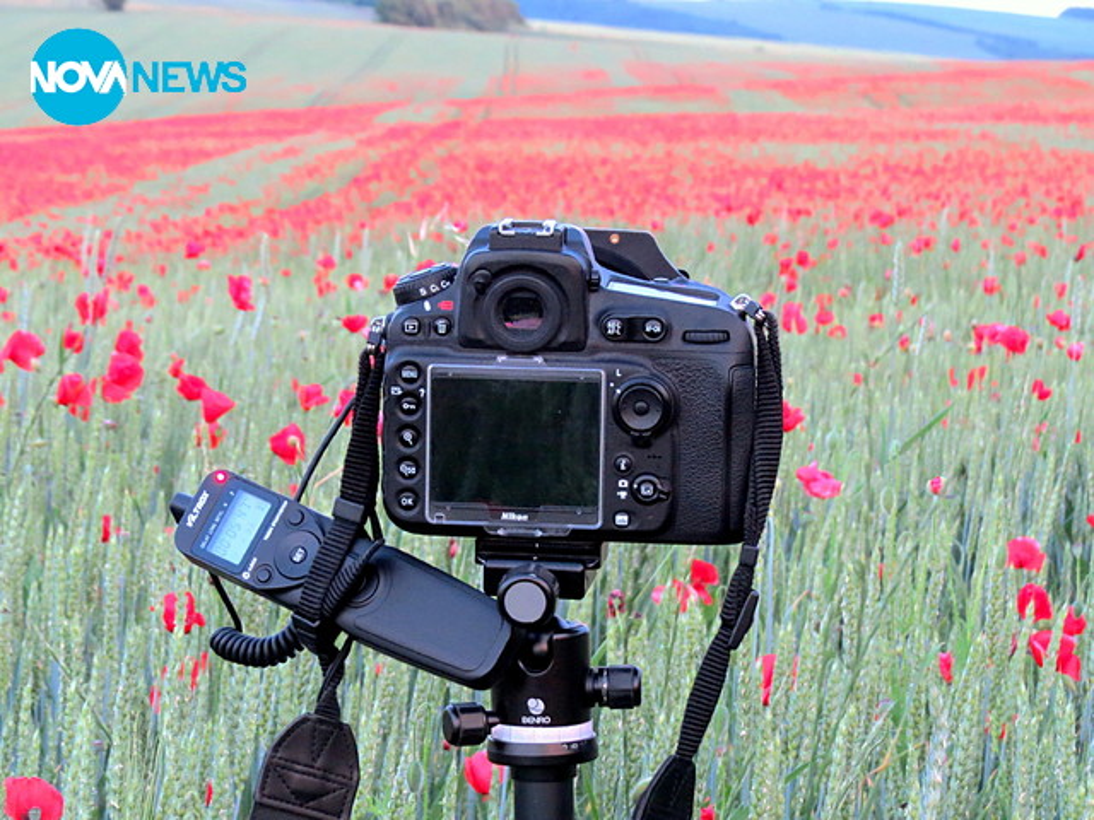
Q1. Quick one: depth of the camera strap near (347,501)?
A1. About 92 cm

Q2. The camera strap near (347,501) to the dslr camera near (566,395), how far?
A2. About 9 cm

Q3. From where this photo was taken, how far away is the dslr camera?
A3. About 92 cm

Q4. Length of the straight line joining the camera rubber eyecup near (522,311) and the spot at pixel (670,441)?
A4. About 8 cm

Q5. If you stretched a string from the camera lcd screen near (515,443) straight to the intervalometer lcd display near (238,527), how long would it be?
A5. About 11 cm

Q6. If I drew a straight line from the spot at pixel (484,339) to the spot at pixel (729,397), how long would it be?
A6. About 10 cm

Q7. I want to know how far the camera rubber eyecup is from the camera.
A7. About 94 cm

